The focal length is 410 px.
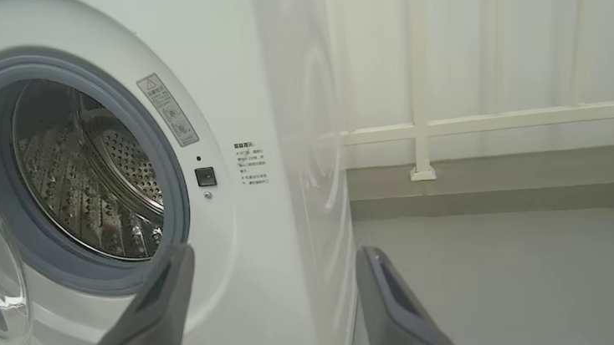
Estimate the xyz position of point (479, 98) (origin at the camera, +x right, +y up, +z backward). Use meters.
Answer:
(0.506, 0.216, -1.316)

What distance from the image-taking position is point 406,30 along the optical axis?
1.269 meters

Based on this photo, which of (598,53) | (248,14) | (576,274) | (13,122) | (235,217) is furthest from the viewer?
(598,53)

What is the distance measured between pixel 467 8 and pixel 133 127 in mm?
1078

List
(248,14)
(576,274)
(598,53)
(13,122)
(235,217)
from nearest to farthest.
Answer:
(248,14)
(235,217)
(13,122)
(576,274)
(598,53)

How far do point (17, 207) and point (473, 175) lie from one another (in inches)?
47.52

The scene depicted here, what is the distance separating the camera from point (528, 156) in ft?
4.537

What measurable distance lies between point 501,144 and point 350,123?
1.611ft

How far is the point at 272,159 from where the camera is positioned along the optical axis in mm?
419

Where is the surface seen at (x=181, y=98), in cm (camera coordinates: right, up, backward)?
(-13.2, 7.7, -43.2)

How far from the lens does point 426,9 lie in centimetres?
125.4

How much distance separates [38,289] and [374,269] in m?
0.663

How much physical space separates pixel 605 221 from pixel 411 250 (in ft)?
1.571

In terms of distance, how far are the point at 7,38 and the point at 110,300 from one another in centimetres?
36.4

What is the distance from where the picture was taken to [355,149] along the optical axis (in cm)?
143.0

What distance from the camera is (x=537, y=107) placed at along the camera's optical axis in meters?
1.291

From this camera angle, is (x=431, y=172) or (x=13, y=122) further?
(x=431, y=172)

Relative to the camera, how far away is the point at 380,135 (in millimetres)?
1363

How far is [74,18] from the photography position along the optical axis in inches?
16.54

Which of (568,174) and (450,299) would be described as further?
(568,174)

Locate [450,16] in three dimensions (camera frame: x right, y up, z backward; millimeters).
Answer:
(393, 431, -1252)

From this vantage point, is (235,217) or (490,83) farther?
(490,83)

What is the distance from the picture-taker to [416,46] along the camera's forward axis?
49.08 inches
